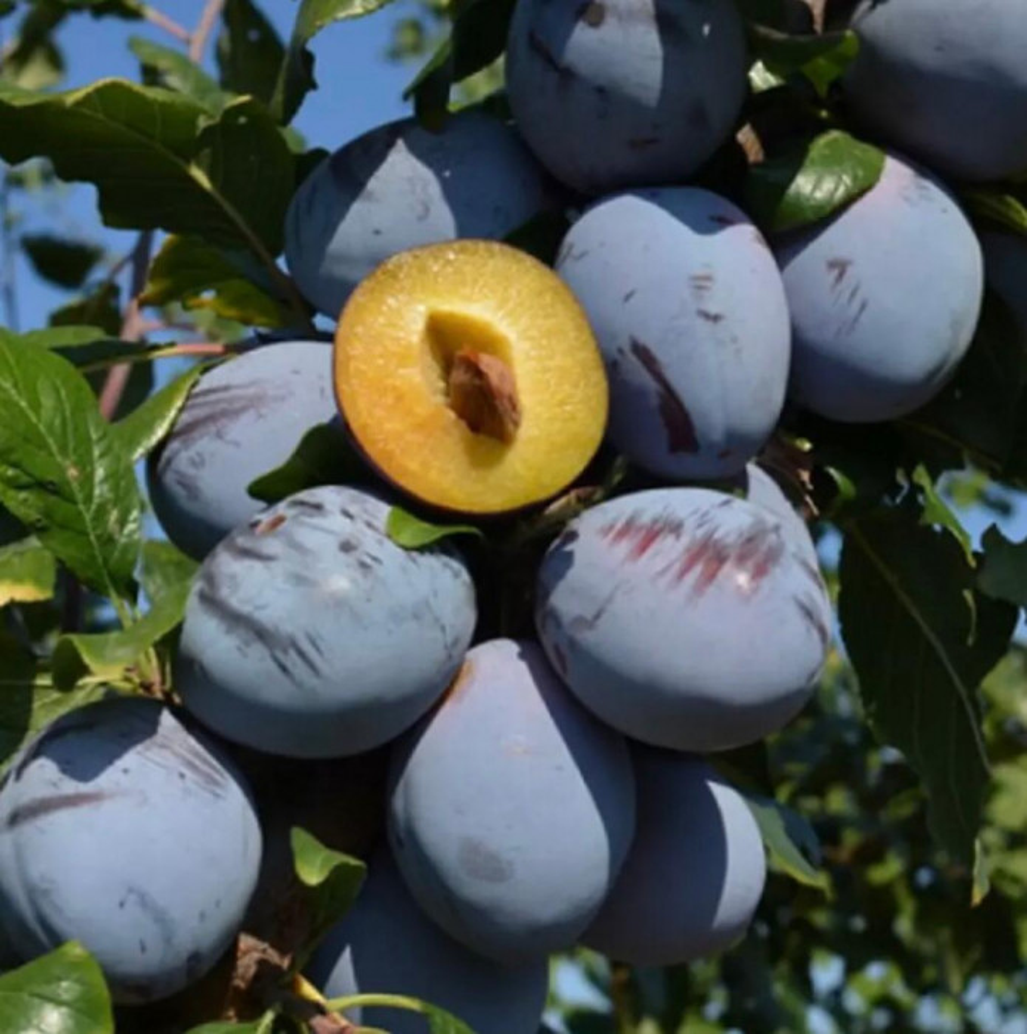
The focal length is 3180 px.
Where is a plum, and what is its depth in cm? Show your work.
Pixel: (510, 808)
Edge pixels: (507, 640), (513, 959)
Apparent size = √((513 - 507)² + (959 - 640)²) = 319 px
Physical size ≈ 5.3 cm
Distance = focal length · physical size / apparent size = 3180 · 5.3 / 319 = 52.8 cm
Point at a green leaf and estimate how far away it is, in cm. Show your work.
Pixel: (924, 659)
Edge pixels: (891, 511), (968, 869)
Apparent size = √((968 - 891)² + (869 - 511)²) = 366 px
Physical size ≈ 7.2 cm
Distance = focal length · physical size / apparent size = 3180 · 7.2 / 366 = 62.6 cm
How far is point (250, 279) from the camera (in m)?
0.63
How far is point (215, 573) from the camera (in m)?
0.52
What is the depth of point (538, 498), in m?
0.54
